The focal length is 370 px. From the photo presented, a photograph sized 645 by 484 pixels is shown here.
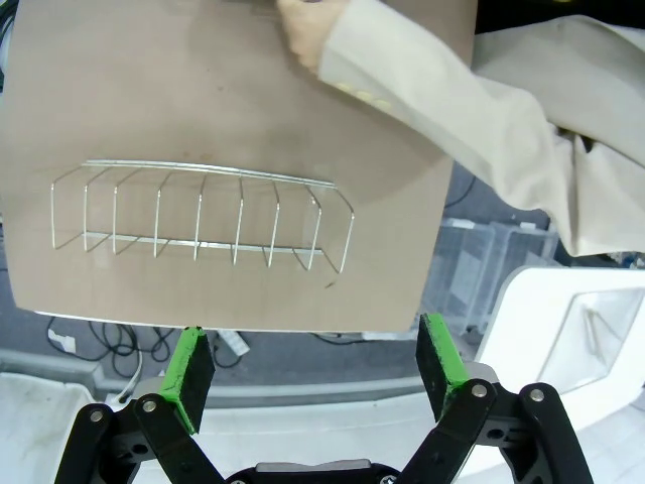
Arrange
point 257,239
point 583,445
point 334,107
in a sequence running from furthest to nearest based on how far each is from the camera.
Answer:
1. point 583,445
2. point 257,239
3. point 334,107

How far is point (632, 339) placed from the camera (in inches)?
30.96

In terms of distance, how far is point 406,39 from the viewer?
0.826 feet

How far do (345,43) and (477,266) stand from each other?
1425mm

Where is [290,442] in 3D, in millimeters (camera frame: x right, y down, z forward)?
(-135, 805, 1390)

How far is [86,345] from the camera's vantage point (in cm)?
132.2

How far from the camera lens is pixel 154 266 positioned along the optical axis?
416 millimetres

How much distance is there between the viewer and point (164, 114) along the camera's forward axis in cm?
36.0

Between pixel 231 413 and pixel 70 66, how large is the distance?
4.968ft

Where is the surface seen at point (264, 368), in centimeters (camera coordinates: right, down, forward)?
(-26.2, 53.2, 157.3)

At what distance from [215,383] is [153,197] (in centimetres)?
136.7

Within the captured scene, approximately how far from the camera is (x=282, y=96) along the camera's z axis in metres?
0.384

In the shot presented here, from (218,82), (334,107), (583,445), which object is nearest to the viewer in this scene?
(218,82)

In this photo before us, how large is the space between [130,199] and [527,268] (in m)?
0.611

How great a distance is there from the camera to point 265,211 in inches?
16.76

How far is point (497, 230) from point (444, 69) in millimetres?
1367

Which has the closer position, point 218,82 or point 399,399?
point 218,82

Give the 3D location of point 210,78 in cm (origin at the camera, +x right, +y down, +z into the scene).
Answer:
(-12.3, -18.7, 35.8)

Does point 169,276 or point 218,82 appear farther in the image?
point 169,276

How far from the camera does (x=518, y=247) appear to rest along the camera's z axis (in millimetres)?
1543

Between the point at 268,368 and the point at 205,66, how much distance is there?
1.434 m

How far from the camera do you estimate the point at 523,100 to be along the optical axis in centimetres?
27.3

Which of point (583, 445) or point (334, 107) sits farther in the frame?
point (583, 445)
